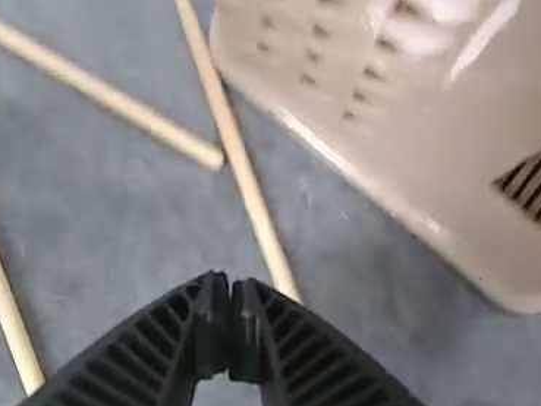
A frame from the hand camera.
How far would I have to move to get from the surface at (355, 292) to the surface at (229, 392) in a straight line (inches)?
Approx. 2.0 inches

How far would I have to move to get from the surface at (488, 170) to the surface at (103, 69) in a straight line (inches)?
Approx. 5.2 inches

How far would I have to move to get from the surface at (232, 251) to the surface at (159, 135) in a straight line (inches)?
Approx. 1.8 inches

Find the distance between the surface at (355, 292) and the camera. (in inches)
Approx. 8.4 inches

How much further from the lens than the surface at (488, 170) is the surface at (159, 135) (inches)?
Approx. 2.6 inches

